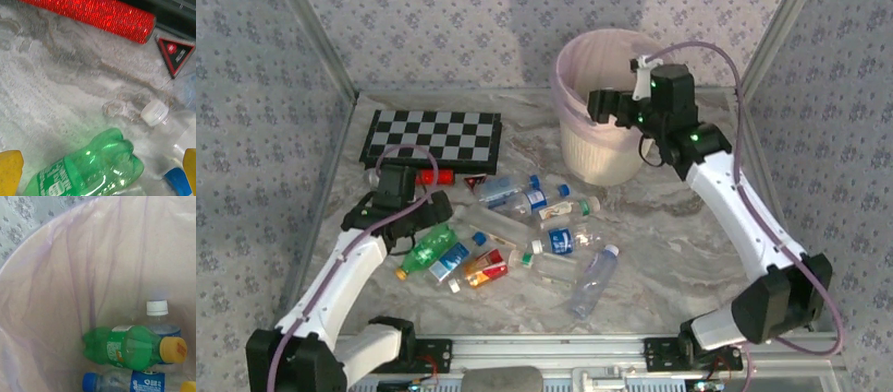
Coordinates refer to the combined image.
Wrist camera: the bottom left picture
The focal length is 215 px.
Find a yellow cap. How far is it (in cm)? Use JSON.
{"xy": [173, 350], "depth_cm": 24.0}
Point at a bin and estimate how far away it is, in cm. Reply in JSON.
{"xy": [33, 323], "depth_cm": 24.3}
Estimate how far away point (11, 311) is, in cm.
20.9
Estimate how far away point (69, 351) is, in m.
0.323
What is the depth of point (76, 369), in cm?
33.9
